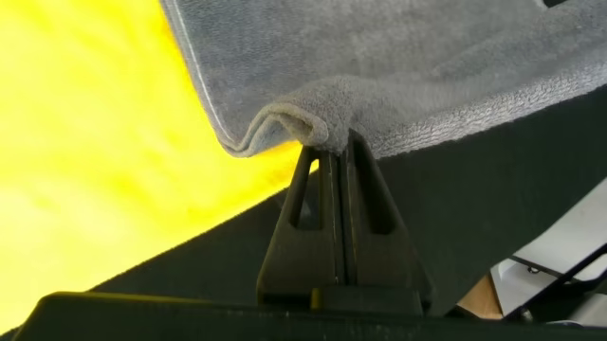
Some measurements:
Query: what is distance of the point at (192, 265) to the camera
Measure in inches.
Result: 8.3
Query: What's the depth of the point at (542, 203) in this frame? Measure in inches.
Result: 12.6
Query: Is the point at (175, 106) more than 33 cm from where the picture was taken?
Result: No.
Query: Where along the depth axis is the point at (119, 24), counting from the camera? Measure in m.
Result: 0.185
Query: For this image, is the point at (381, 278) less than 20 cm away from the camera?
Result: Yes.
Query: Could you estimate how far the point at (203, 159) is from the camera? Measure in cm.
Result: 20.6
